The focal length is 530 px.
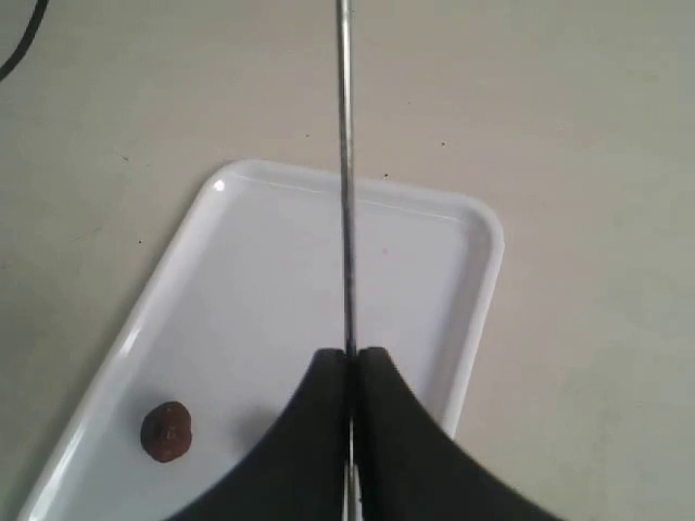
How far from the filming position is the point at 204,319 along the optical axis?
0.310 metres

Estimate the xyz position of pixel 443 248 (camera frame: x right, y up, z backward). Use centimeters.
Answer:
(5.3, -0.4, -29.2)

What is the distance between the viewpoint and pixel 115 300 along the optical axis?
1.096 ft

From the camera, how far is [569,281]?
26.8 centimetres

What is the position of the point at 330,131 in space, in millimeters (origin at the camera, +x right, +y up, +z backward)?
(-10, 72, -356)

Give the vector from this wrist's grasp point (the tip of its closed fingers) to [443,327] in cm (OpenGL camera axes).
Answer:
(4.8, -1.1, -15.2)

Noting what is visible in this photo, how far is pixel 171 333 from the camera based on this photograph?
311 millimetres

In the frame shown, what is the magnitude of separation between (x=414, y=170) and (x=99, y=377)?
0.705ft

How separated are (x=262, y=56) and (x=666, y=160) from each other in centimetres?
28.1

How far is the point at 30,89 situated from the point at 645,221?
0.479 m

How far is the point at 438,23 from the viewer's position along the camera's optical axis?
0.379 m

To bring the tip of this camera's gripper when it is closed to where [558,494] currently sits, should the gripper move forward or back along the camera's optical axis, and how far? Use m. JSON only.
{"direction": "forward", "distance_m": 0.107}

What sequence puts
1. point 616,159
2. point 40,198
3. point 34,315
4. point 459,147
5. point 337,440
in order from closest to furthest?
point 337,440 → point 616,159 → point 459,147 → point 34,315 → point 40,198

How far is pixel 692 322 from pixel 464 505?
0.761ft

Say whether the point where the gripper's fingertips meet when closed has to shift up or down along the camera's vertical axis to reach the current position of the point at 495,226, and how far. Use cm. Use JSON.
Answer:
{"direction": "up", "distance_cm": 4.1}

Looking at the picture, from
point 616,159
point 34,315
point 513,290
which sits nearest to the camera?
point 513,290

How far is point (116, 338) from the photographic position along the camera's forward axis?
0.310m

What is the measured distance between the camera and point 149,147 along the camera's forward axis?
1.287 ft

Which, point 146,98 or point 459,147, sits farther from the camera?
point 146,98

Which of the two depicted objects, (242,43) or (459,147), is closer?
(459,147)

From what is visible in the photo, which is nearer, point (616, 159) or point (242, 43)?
point (616, 159)

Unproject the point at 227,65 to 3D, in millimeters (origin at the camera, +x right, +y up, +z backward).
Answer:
(-91, 135, -415)

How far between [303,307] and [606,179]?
0.178 m

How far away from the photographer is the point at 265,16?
0.433 metres

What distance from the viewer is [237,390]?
0.284 metres

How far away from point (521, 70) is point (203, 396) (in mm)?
273

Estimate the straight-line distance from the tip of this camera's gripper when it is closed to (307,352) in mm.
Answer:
167
